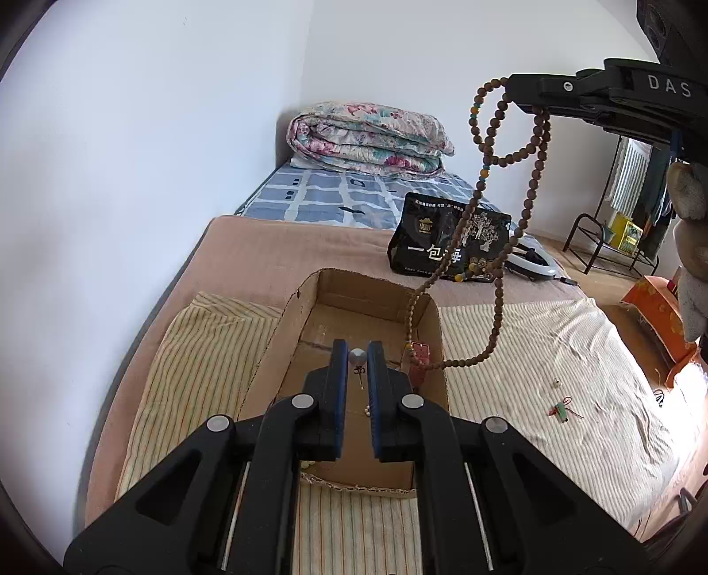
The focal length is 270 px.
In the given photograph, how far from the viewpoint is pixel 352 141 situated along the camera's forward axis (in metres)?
1.054

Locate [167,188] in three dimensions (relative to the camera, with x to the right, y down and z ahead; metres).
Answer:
(-0.298, -0.144, 0.340)

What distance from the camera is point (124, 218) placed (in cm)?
24.8

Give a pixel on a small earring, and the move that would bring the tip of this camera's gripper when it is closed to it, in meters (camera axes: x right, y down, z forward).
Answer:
(357, 357), offset (0.001, 0.002, -0.005)

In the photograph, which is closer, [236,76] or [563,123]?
[236,76]

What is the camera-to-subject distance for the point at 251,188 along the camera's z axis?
809 mm

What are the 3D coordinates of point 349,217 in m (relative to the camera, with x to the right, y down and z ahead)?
(-0.016, -0.163, 0.707)

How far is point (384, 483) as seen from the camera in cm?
20.3

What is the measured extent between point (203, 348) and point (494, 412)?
0.371 meters

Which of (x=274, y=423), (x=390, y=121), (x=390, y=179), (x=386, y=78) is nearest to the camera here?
(x=274, y=423)

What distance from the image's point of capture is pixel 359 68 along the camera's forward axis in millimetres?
1205

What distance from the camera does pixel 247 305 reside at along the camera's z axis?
14.46 inches

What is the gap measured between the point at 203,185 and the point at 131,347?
34.5 cm

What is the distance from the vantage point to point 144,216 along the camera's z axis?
0.962ft

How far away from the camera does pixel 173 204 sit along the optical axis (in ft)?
1.205

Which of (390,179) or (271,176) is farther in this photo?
(390,179)

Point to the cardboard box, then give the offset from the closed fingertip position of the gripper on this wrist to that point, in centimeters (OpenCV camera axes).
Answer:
[432, 319], offset (9.8, 1.6, 20.5)

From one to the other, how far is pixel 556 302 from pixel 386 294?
1.436 ft

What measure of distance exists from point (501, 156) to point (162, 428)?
6.726 feet
